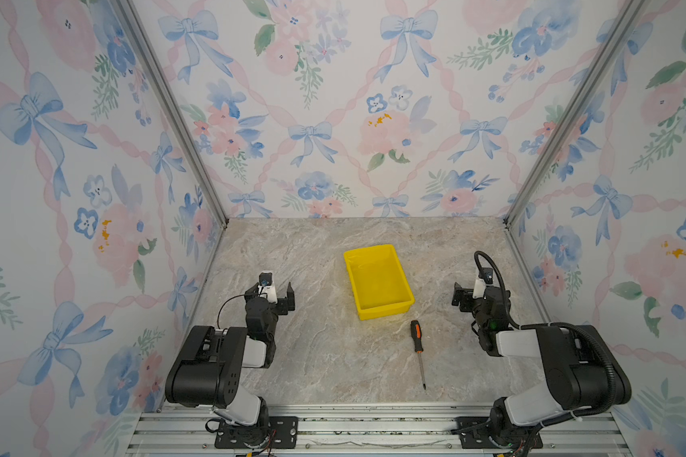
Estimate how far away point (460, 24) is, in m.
0.76
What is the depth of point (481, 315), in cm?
79.0
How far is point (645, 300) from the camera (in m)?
0.69
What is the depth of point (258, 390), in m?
0.82
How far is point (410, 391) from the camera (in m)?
0.82
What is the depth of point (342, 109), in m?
0.92
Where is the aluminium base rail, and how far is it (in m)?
(328, 440), 0.751 m
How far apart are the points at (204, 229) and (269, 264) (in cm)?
29.7
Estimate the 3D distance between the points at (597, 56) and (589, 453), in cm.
101.3
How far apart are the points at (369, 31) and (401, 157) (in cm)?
38.8
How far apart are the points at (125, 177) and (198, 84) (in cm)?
34.9
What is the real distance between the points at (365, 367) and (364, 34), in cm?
90.1
